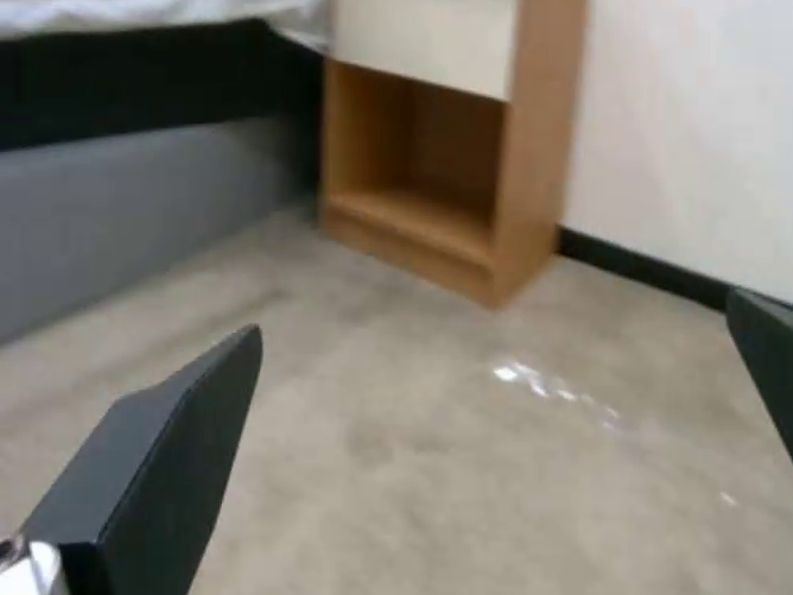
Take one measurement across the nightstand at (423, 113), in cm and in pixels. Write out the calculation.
Physical size ≈ 48.3 cm
Endpoints: (324, 104), (572, 127)
Apparent size = √((572 − 324)² + (127 − 104)²) = 249 px
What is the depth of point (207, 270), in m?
1.003
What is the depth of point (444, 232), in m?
1.101
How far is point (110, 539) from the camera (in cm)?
7.5
